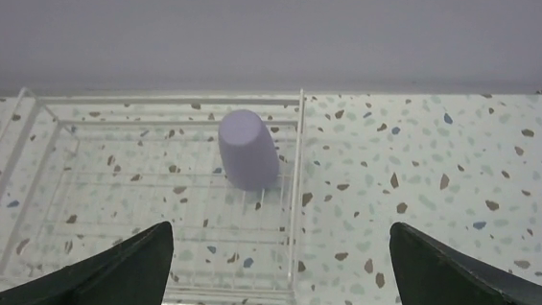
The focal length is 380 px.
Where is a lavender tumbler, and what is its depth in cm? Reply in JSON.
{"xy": [249, 156], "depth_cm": 45.7}
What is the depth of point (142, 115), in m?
0.66
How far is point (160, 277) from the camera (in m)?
0.14
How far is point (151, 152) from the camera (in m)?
0.63
